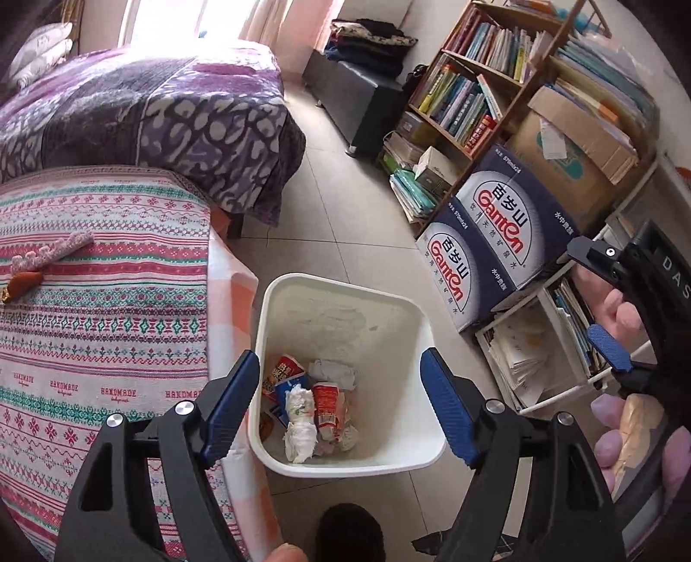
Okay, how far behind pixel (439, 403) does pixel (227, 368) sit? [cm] 13.6
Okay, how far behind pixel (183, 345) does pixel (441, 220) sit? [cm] 59.1
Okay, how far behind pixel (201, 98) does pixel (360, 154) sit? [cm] 82.5
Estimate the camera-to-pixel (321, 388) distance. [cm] 43.1
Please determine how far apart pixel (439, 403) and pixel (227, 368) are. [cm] 19.9
